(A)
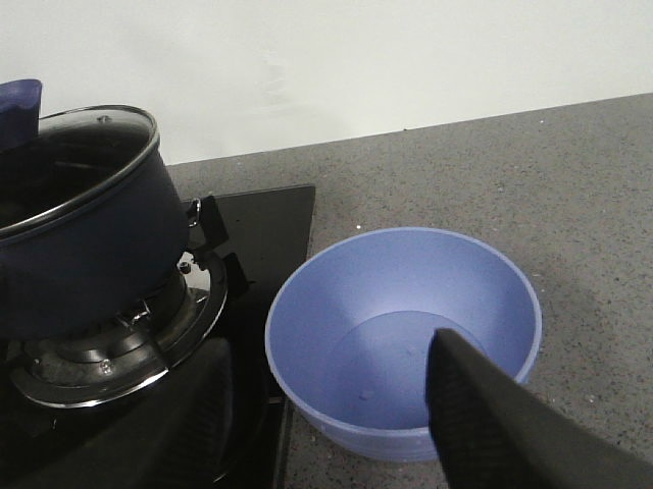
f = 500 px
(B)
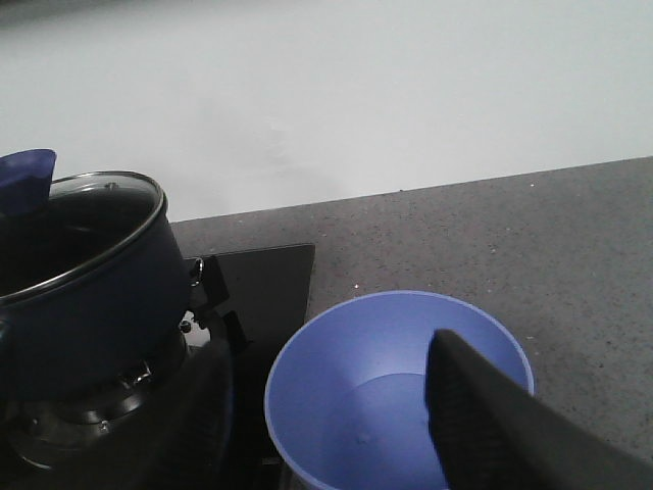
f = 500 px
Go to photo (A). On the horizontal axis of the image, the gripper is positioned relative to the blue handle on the right.
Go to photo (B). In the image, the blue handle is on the left.
